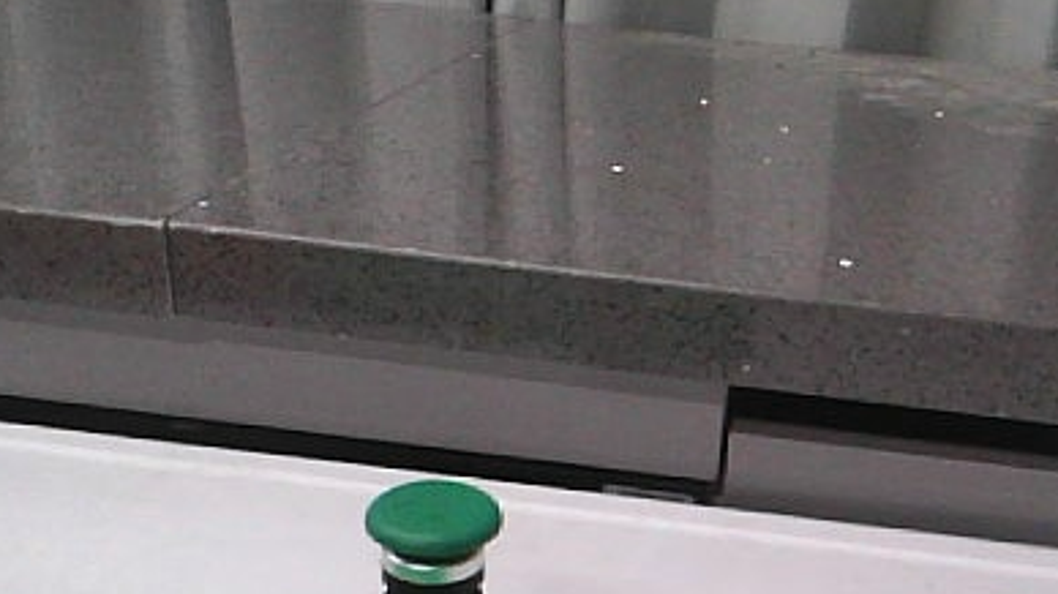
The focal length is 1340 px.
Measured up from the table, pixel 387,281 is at 0.083 m.
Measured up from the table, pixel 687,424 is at 0.031 m.
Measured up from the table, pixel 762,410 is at 0.040 m.
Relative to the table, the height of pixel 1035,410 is 0.062 m.
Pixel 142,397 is 0.015 m above the table.
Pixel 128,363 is 0.031 m above the table.
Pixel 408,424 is 0.016 m above the table.
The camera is 0.267 m above the table.
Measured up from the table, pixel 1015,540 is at 0.000 m.
